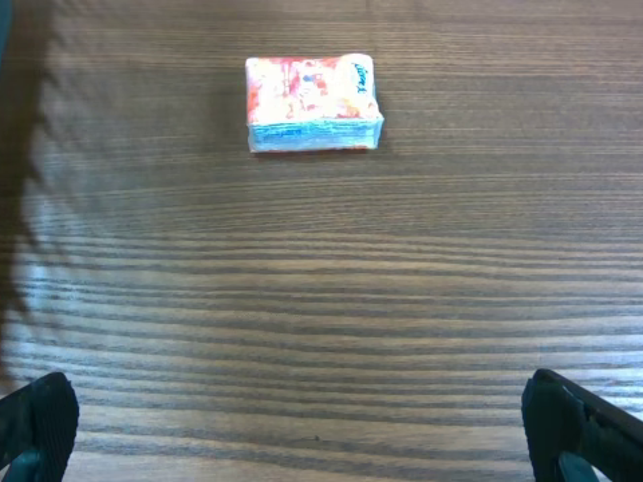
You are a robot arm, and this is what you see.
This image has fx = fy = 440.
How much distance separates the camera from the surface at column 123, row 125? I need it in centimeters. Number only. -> 25.7
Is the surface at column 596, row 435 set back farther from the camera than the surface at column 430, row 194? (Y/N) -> N.
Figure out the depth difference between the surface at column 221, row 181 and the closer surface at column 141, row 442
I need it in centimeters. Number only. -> 6.0
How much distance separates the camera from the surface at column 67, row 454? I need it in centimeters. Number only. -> 8.9
